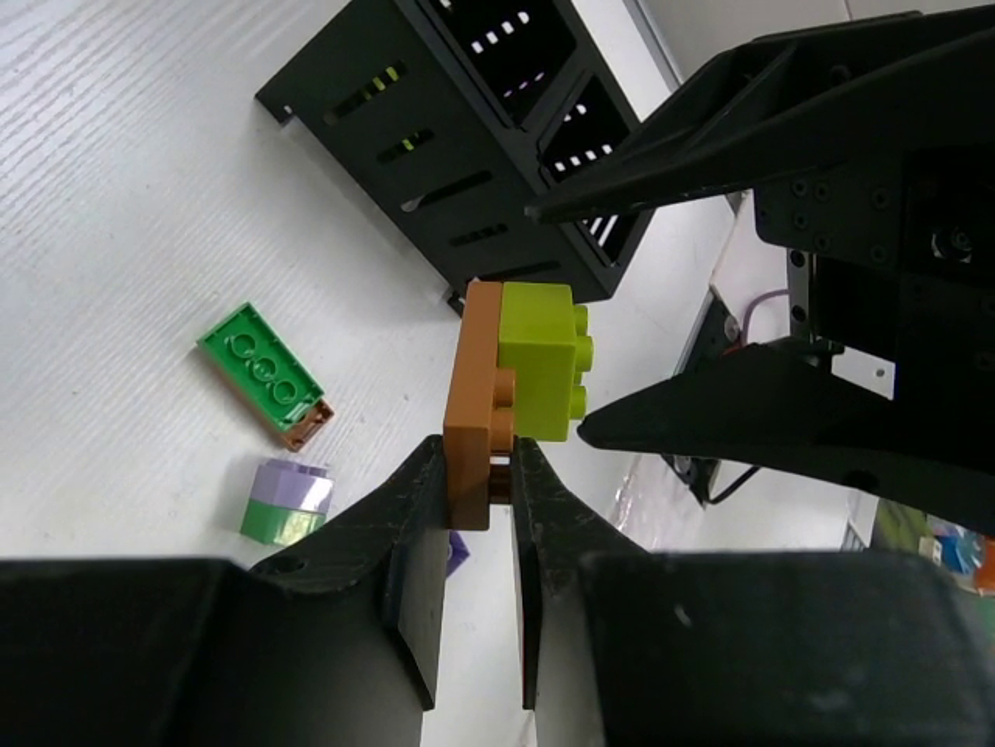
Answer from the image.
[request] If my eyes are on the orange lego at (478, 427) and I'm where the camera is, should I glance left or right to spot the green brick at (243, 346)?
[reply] left
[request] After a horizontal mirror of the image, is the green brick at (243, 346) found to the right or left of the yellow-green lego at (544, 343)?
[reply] right
